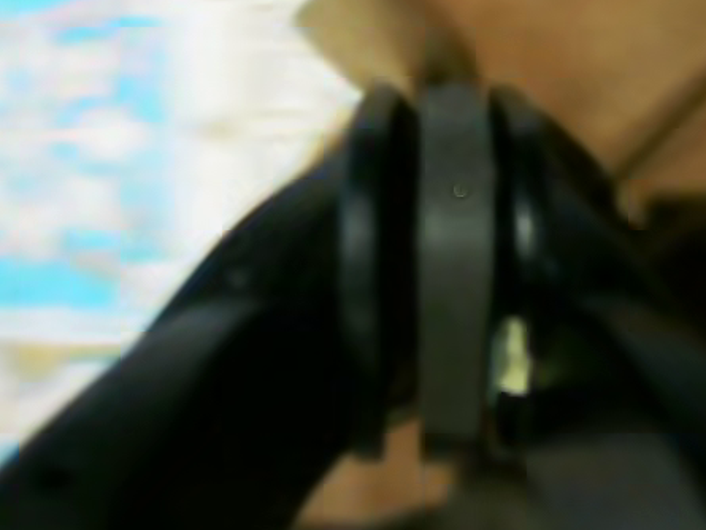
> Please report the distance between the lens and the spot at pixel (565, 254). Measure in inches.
About 3.4 in from the camera.
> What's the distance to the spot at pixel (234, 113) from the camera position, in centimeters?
20.0 cm.
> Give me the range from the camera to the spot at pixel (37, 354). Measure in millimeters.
It's about 224 mm away.
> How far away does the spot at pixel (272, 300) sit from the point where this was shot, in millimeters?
Looks like 86 mm.
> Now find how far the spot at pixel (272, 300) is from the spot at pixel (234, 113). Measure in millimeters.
approx 122 mm
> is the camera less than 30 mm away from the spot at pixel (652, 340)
no
